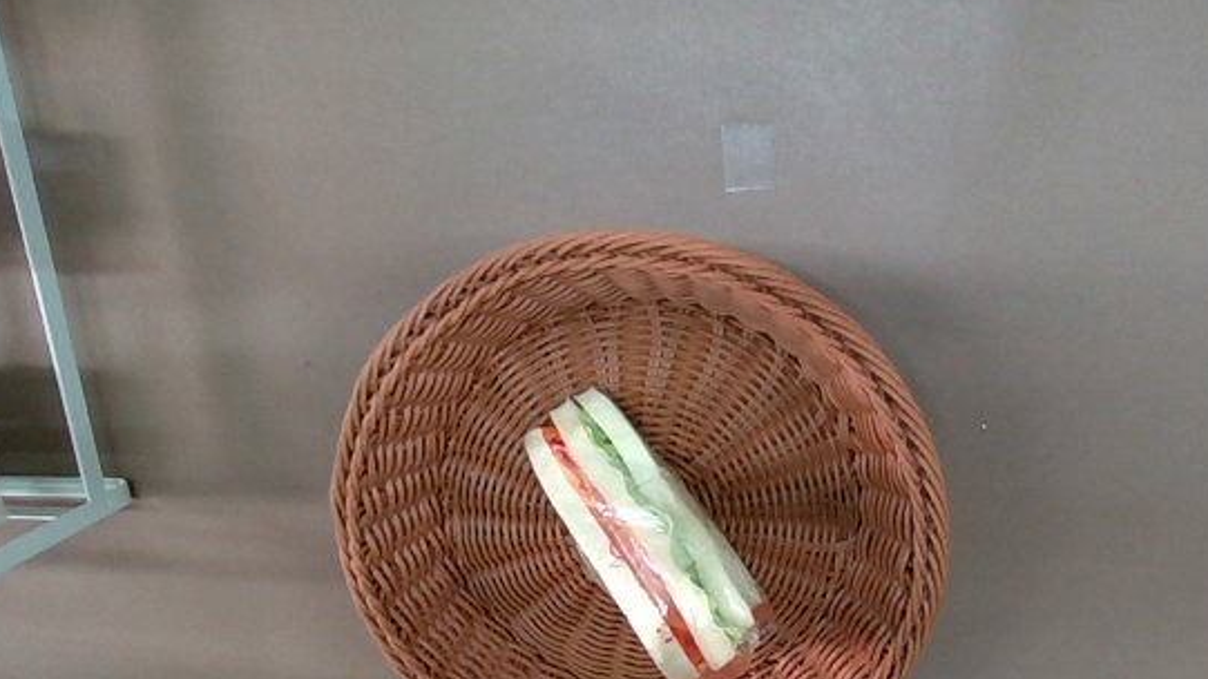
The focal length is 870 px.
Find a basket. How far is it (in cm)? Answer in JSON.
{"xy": [438, 563], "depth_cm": 46.9}
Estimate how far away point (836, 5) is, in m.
0.390
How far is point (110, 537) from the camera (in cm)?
50.7
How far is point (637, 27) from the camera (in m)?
0.400
